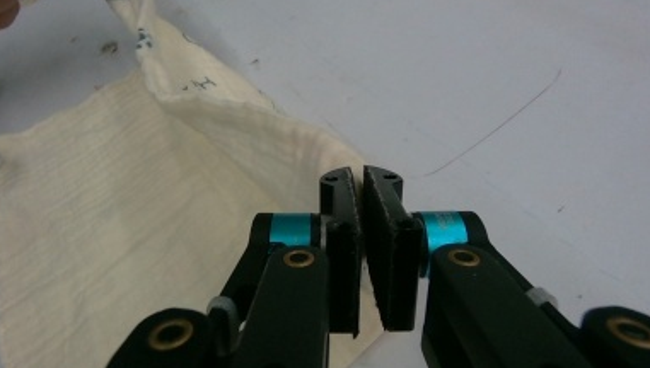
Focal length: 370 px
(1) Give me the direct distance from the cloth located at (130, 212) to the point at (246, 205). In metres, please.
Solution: approx. 0.076 m
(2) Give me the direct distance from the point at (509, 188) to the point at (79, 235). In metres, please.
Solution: approx. 0.250 m
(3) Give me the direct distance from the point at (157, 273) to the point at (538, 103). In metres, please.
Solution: approx. 0.239 m
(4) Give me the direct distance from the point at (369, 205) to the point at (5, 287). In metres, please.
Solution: approx. 0.235 m
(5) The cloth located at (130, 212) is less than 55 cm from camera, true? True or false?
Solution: true
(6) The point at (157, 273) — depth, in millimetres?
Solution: approx. 200 mm
